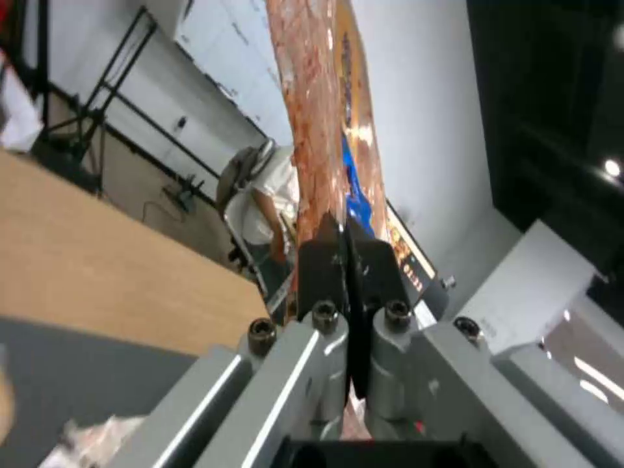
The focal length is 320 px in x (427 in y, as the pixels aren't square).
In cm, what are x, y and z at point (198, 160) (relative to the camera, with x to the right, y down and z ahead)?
(-105.5, -53.0, 295.6)

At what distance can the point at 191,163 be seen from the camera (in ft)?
9.85

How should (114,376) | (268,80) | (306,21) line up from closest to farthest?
(306,21), (114,376), (268,80)

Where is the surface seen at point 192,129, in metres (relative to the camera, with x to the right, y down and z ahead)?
(-1.086, -0.724, 2.875)

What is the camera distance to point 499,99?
4.51 meters

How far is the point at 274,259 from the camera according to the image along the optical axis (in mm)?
1914

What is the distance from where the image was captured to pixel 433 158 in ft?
15.18

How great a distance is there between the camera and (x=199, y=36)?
8.028ft

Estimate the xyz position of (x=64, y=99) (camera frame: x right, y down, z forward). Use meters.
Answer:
(-1.800, -0.742, 2.285)

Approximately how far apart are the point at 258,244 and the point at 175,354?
1.50 metres

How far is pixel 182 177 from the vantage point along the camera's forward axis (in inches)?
118.91

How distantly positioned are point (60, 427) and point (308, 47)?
0.39m

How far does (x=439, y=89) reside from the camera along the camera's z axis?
4.04 meters

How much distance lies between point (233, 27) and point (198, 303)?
235.0 centimetres

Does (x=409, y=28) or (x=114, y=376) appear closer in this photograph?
(x=114, y=376)

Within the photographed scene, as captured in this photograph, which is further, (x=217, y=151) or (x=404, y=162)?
(x=404, y=162)

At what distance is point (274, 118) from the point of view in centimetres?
314.0

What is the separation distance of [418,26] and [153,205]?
3014mm

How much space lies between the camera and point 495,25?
3814 mm

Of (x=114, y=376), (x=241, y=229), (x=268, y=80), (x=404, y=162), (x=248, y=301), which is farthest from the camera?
(x=404, y=162)

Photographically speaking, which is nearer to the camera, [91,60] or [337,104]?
[337,104]

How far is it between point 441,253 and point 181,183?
4.80 metres

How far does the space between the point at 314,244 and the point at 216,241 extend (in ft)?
9.92
